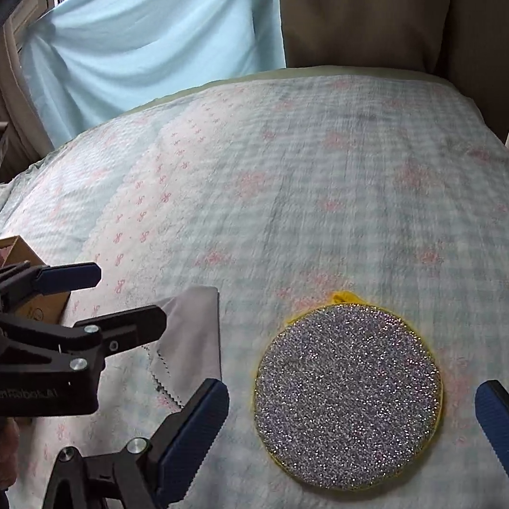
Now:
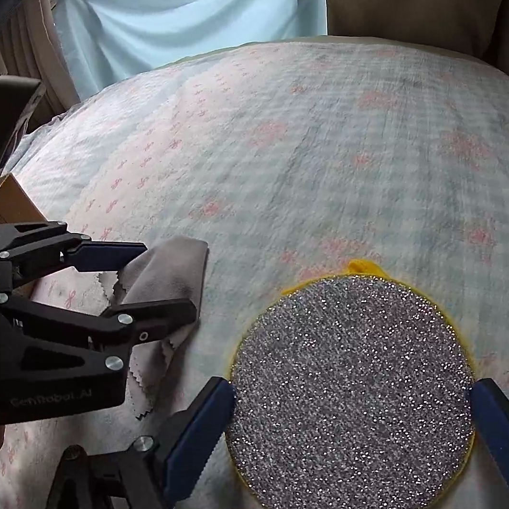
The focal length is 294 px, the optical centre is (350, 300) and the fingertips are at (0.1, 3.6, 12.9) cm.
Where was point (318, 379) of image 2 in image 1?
[322, 380]
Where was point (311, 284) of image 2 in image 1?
[308, 314]
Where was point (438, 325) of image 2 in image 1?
[402, 332]
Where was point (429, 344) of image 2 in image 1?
[397, 346]
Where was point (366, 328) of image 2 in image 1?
[351, 341]
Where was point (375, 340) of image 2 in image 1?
[358, 349]
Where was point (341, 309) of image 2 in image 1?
[332, 330]
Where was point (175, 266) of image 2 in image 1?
[195, 309]
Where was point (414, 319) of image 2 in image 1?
[384, 330]
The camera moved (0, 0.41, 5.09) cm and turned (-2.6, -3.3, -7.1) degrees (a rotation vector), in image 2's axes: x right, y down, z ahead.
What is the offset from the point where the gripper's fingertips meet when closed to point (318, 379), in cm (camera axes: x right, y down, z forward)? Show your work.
In image 1: (322, 380)
Lens distortion: too large to triangulate
Estimated depth ≈ 10.6 cm
Right of the camera ≈ -1.2 cm
Down from the camera ≈ 3.0 cm
Offset = (right, down, depth) − fingertips = (-1.2, 3.0, 10.6) − (0.1, 3.6, 12.9) = (-1.3, -0.6, -2.3) cm
Is that point where the fingertips would close? maybe
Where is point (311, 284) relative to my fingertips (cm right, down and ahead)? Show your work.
In image 1: (308, 314)
Lens distortion: too large to triangulate
Estimated depth ≈ 12.4 cm
Right of the camera = (x − centre x) × depth / focal length = (311 − 350) × 12.4 / 294 = -1.6 cm
Down from the camera = (y − centre y) × depth / focal length = (284 − 300) × 12.4 / 294 = -0.7 cm
Offset = (right, down, depth) − fingertips = (-1.6, -0.7, 12.4) − (0.1, 3.6, 12.9) = (-1.7, -4.3, -0.5) cm
Is that point where the fingertips would close? no
